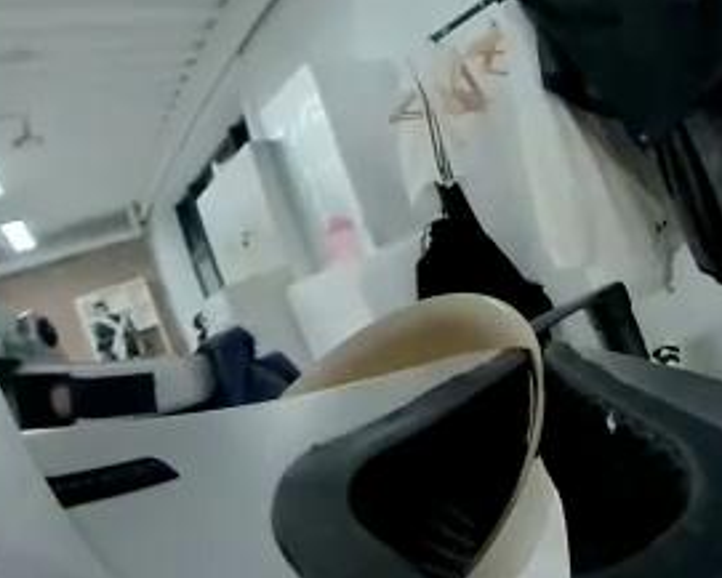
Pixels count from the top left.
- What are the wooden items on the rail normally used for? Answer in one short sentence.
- They are normally used for hanging up clothes.
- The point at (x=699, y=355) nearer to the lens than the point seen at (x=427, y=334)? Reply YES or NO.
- NO
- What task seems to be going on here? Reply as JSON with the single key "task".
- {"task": "gripping a curved cream-coloured object"}
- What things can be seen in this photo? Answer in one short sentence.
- There are dark gripper fingers, a curved cream-coloured object, a white surface, hanging clothes, hangers, pale cabinets and a ceiling light.
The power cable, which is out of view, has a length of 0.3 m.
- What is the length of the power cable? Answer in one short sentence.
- The power cable is 0.3 m long.
